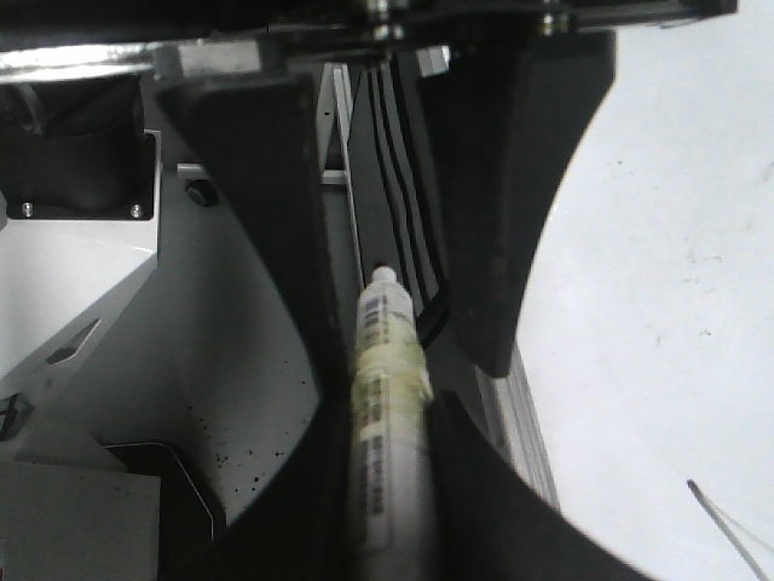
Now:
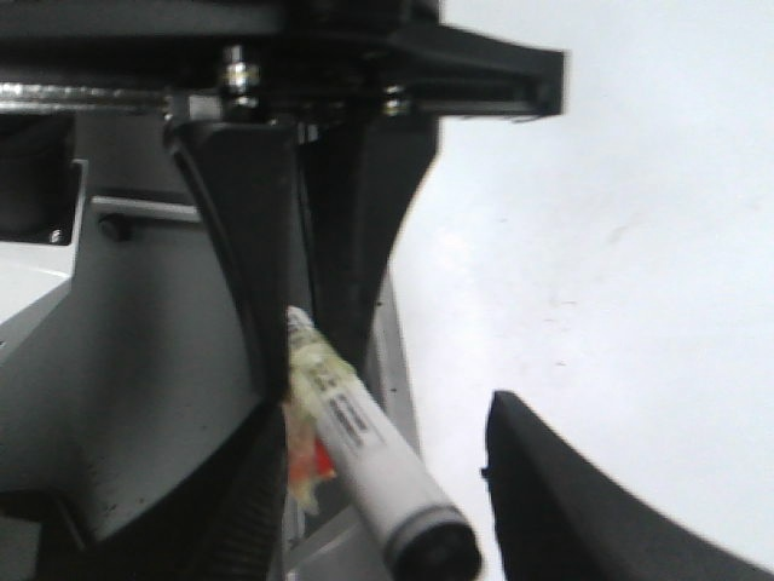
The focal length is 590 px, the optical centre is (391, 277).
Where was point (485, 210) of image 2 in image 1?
[600, 150]
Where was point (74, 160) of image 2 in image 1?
[145, 131]
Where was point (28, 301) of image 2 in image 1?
[117, 280]
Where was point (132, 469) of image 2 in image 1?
[239, 422]
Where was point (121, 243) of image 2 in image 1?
[211, 208]
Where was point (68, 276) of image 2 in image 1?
[153, 251]
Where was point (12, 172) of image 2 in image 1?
[84, 149]
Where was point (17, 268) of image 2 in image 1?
[104, 246]
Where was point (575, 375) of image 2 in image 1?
[725, 347]
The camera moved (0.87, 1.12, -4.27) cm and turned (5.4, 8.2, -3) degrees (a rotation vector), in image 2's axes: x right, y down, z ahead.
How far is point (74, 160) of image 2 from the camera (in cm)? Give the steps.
In image 1: (145, 131)
Lens distortion: small
Without the rotation = (145, 131) rotated by (-5.4, -8.2, 3) degrees = (52, 165)
Disparity in x = 52 − 74 = -22 px
Pixels from centre = 52 − 391 = -339 px
Depth = (focal length × move right − pixels from centre × move ahead) / disparity = (590 × 0.87 − (-339) × (-4.27)) / (-22) = (513.3 − 1447.53) / (-22) = -934.23 / (-22) = 42.5 cm
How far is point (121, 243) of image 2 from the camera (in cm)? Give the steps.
In image 1: (211, 208)
Lens distortion: small
Without the rotation = (211, 208) rotated by (-5.4, -8.2, 3) degrees = (118, 250)
Disparity in y = 250 − 243 = 7 px, too small to triangulate
Depth by eye ≈ 139.5 cm
